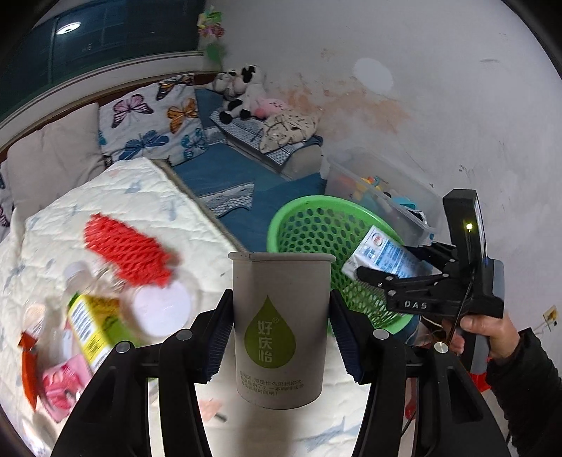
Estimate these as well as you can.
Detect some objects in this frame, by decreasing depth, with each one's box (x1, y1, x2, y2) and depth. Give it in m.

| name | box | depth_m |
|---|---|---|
| black white plush toy | [206, 69, 246, 109] | 0.995 |
| black white plush toy | [219, 65, 266, 124] | 0.940 |
| butterfly print pillow | [99, 74, 207, 166] | 0.813 |
| clear plastic storage box | [325, 147, 444, 246] | 0.582 |
| green plastic basket | [267, 195, 412, 334] | 0.432 |
| white round lid | [130, 281, 192, 337] | 0.207 |
| red foam fruit net | [84, 213, 172, 287] | 0.179 |

